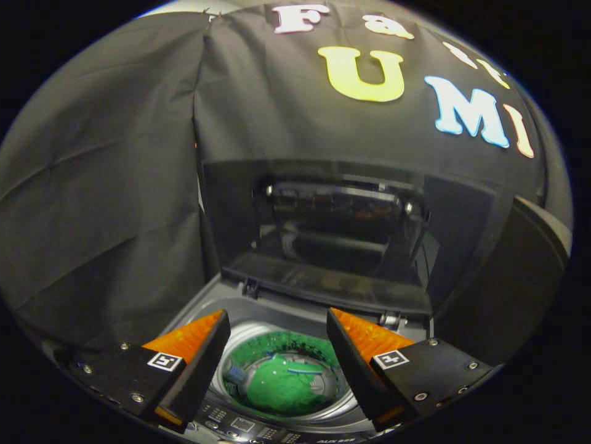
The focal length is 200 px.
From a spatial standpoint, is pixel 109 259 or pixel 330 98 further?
pixel 330 98

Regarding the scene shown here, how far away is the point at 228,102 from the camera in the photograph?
555mm

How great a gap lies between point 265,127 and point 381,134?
0.404 meters

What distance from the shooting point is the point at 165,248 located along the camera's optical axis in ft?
1.899

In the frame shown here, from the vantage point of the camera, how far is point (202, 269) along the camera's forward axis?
0.700 meters

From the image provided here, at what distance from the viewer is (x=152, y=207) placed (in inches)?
20.63

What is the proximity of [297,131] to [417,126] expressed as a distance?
0.441 metres

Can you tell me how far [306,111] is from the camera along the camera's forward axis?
0.600 metres

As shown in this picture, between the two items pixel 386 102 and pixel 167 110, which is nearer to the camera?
pixel 167 110

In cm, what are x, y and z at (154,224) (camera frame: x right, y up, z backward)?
(-45.4, -0.3, -54.0)

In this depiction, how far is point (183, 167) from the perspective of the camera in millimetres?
574

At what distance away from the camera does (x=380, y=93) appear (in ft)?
1.744

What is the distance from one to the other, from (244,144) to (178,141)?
0.747 ft

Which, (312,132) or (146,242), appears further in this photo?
(312,132)

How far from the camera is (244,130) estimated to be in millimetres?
607

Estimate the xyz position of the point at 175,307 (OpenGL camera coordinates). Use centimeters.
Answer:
(-46.5, -38.2, -62.1)

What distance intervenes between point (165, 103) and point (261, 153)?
414 millimetres

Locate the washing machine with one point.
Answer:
(252,296)
